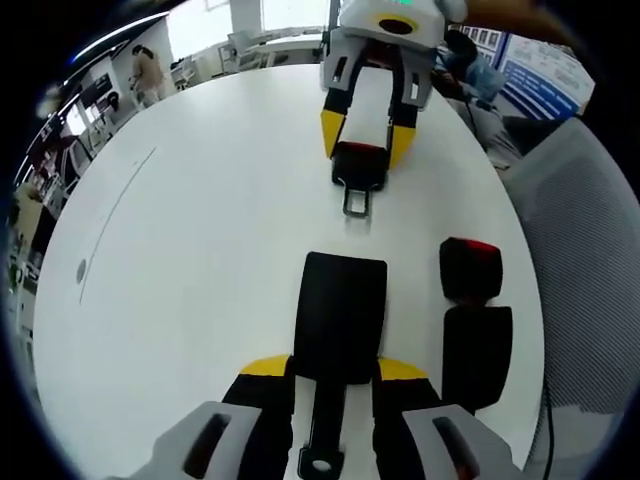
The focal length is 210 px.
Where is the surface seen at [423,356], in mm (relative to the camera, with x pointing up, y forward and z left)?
(-73, 130, -68)

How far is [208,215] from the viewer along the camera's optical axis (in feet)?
0.58

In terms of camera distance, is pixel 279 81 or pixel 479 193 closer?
pixel 479 193

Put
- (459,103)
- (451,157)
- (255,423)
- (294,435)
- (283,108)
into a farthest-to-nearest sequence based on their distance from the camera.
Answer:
(459,103)
(283,108)
(451,157)
(294,435)
(255,423)

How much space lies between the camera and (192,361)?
0.399 ft

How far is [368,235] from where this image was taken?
17.0cm

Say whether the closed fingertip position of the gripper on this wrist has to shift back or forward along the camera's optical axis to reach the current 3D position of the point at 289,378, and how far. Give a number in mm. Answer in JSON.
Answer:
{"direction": "back", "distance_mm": 31}

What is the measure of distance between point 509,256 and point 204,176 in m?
0.35

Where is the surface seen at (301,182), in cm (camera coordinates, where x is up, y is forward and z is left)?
(7.0, 19.3, 2.7)

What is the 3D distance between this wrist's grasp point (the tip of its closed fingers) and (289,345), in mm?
36

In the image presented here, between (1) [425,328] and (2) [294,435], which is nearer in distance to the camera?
(2) [294,435]

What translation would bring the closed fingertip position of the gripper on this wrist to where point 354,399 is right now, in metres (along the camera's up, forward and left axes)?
(-0.038, 0.002, -0.013)

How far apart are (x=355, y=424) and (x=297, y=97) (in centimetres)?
43.1

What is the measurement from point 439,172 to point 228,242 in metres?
0.23

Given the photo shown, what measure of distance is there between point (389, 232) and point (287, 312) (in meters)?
0.10

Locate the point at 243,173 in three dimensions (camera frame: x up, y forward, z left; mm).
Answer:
(87, 199, 92)

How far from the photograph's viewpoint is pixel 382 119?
0.25 meters

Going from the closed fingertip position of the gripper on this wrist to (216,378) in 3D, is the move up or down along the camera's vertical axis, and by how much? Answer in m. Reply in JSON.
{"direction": "down", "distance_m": 0.031}

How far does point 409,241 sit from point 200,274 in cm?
17.7

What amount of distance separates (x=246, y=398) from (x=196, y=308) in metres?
0.11

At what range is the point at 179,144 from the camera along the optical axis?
0.777 feet

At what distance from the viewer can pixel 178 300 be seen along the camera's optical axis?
14.1 centimetres

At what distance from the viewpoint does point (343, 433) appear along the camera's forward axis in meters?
0.11

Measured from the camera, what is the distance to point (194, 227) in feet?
0.56

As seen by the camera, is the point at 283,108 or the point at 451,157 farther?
the point at 283,108

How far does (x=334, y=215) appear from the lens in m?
0.18

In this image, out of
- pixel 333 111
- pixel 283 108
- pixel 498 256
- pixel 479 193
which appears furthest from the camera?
pixel 283 108
